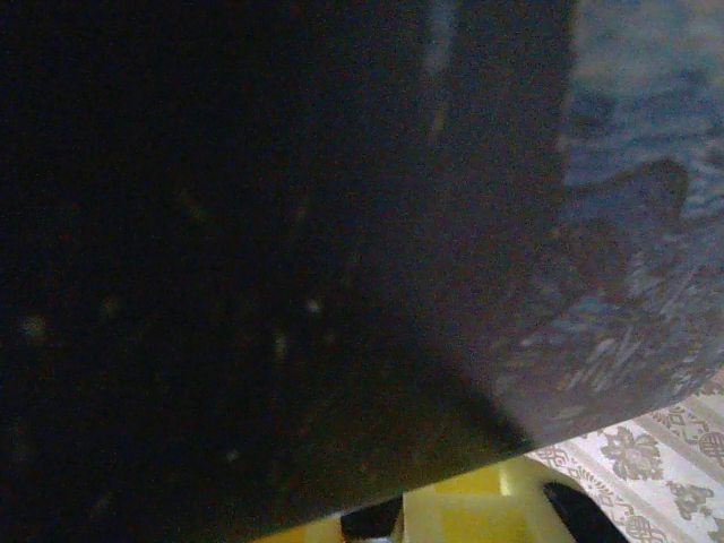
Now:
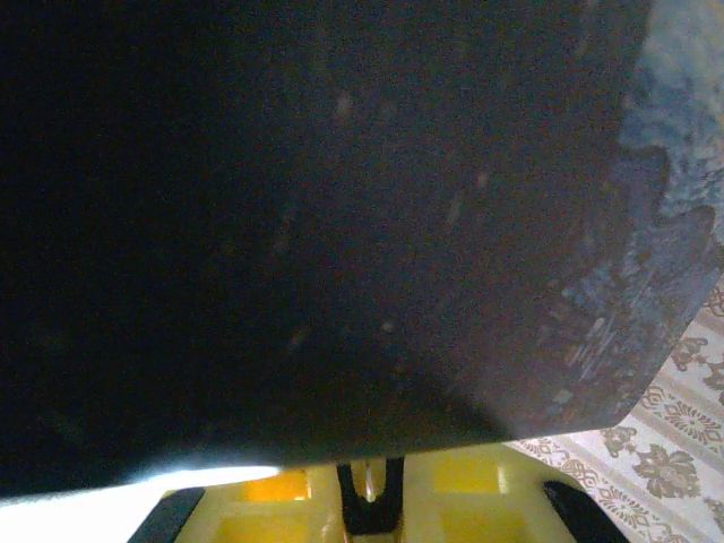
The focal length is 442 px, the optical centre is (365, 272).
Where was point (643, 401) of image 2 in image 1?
[721, 460]
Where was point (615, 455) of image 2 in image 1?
[688, 517]
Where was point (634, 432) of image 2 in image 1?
[710, 495]
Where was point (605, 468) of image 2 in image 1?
[676, 531]
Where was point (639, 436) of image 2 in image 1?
[717, 499]
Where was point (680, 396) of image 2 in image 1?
out of view
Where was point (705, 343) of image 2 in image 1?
out of view
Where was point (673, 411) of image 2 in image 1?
out of view
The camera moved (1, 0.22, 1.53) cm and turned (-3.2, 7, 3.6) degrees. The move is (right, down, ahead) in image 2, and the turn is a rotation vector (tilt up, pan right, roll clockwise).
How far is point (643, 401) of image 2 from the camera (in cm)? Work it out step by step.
Same point in image 1: (721, 460)
Lens distortion: small
Without the rotation = (721, 460) rotated by (3.2, -7, -3.6) degrees = (643, 399)
Parallax in y = 399 - 401 = -2 px, too small to triangulate
Depth by eye ≈ 55.5 cm
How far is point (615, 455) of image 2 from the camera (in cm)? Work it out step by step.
Same point in image 1: (688, 517)
Lens distortion: small
Without the rotation = (688, 517) rotated by (3.2, -7, -3.6) degrees = (617, 452)
Parallax in y = 452 - 455 = -3 px, too small to triangulate
Depth by eye ≈ 56.8 cm
